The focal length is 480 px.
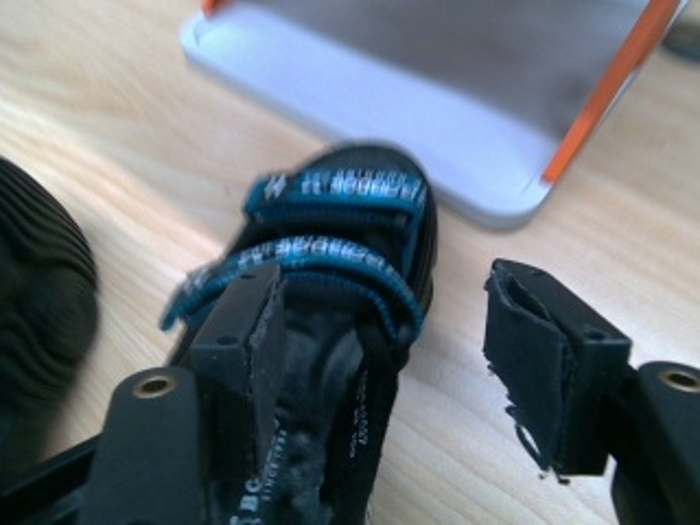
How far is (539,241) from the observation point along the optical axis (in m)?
0.22

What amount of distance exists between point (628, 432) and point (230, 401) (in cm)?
5.8

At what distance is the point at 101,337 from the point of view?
20.3cm

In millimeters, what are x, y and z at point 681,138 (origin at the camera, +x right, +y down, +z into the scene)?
(178, -67, 256)

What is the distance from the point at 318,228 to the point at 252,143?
0.12 meters

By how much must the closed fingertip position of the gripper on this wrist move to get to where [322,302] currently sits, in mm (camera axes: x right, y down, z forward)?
(-15, 2, 11)

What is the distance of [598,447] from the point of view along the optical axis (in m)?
0.07

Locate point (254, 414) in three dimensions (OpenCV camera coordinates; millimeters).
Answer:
(-14, 23, 71)

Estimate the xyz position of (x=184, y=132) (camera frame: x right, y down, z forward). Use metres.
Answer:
(-0.093, -0.073, 0.265)

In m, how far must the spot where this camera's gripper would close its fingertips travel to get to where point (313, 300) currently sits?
0.02

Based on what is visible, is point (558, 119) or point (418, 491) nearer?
point (418, 491)

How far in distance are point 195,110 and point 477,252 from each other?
17.8 centimetres

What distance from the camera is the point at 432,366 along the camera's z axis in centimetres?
19.4

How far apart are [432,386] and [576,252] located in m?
0.10

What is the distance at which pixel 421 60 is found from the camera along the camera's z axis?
27.8 centimetres

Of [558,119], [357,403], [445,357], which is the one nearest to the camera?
[357,403]

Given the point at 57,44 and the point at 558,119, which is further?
the point at 57,44

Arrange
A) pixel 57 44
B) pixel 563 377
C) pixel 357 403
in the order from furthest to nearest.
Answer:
pixel 57 44 → pixel 357 403 → pixel 563 377

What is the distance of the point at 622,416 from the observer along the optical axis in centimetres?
6.9

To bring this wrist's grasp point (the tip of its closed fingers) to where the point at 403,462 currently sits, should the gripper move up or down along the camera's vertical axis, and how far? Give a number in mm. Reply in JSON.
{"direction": "down", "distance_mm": 66}

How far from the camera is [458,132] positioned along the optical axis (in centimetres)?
24.6

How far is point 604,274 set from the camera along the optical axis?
21.4 cm

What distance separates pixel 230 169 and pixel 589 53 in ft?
0.72

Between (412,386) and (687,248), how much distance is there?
147mm

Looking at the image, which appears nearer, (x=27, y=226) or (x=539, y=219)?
(x=27, y=226)

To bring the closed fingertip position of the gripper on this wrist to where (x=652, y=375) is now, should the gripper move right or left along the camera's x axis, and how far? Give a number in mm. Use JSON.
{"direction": "right", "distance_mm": 34}

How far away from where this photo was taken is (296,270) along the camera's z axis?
128 millimetres
